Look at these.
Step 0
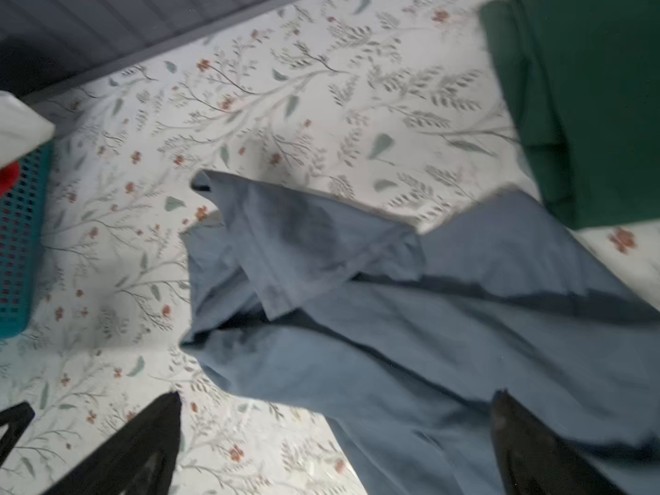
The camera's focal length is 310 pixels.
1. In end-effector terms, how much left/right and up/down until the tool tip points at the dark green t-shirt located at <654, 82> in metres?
right 0.225m; up 0.077m
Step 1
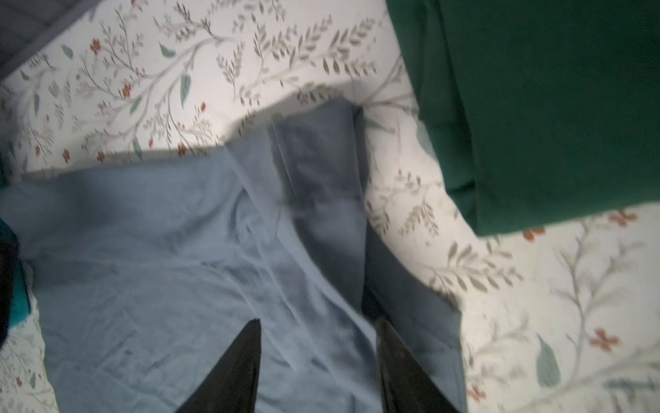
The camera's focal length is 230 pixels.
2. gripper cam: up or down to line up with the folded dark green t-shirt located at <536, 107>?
up
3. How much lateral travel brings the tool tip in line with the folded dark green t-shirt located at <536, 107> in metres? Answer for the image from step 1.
right 0.114m
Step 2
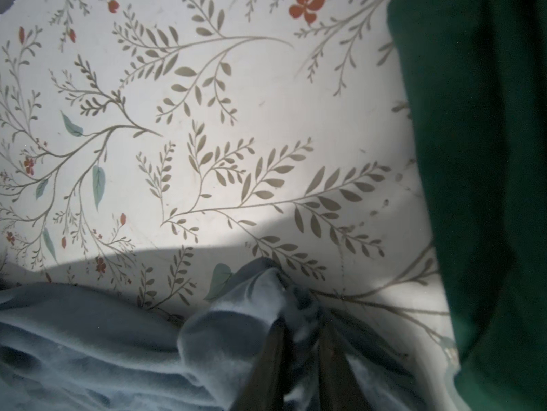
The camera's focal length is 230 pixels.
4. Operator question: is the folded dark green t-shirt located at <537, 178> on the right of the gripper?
yes
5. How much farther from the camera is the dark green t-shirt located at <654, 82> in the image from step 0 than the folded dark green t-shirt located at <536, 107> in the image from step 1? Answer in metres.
0.099m
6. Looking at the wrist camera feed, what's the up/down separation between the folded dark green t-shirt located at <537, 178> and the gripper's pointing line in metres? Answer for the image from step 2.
up 0.068m
